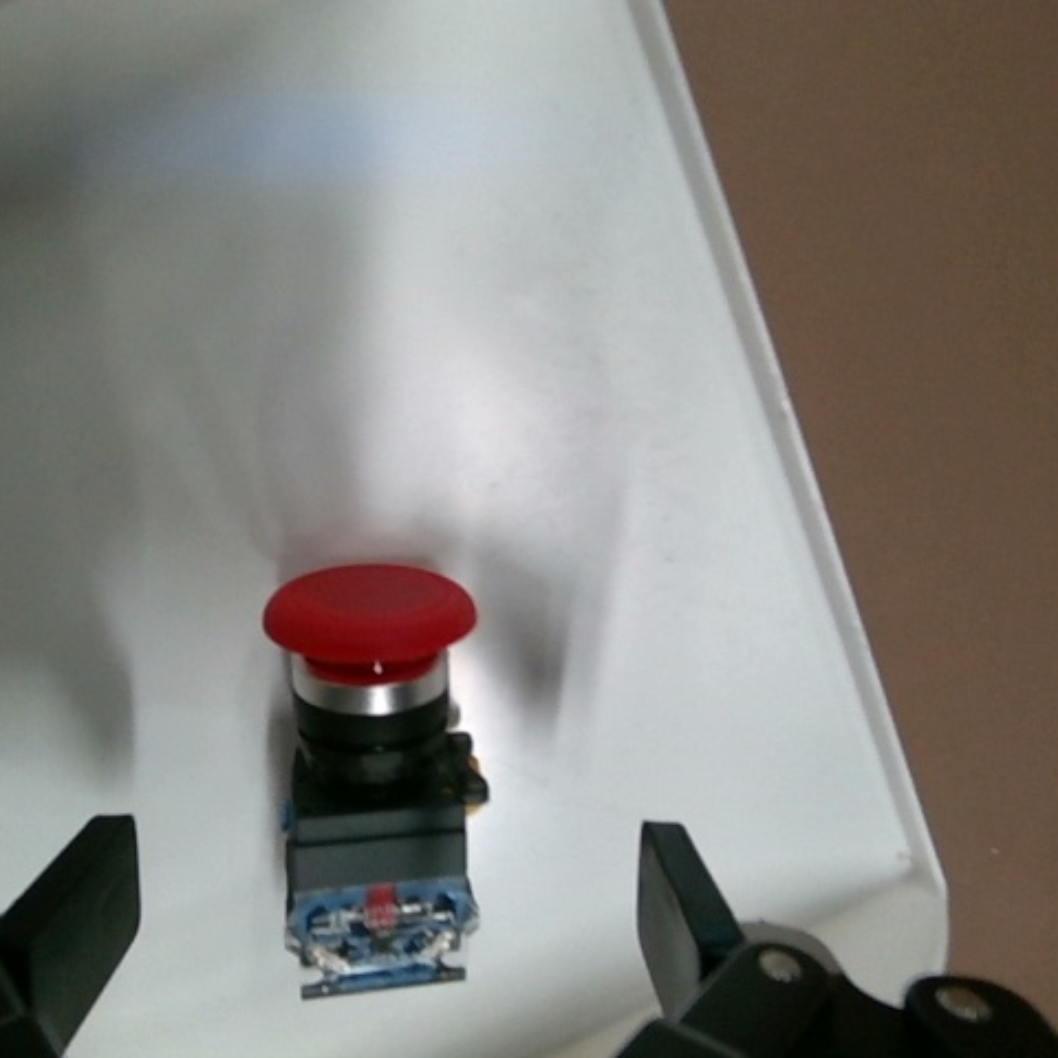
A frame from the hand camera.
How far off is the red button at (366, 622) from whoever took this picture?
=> 0.167 metres.
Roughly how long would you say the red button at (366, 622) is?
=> 0.043 metres.
